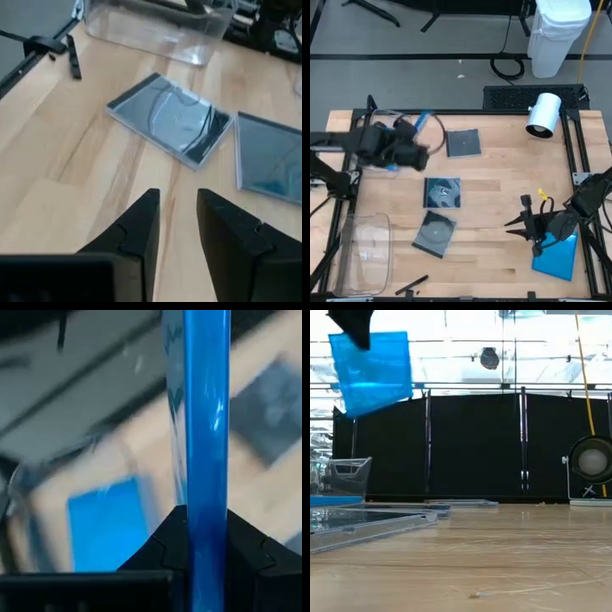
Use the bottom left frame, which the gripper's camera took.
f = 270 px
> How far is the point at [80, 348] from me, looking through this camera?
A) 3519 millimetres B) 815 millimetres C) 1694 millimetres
C
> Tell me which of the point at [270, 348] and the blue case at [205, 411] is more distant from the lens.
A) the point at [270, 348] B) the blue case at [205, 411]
A
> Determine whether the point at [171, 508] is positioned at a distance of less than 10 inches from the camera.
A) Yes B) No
B
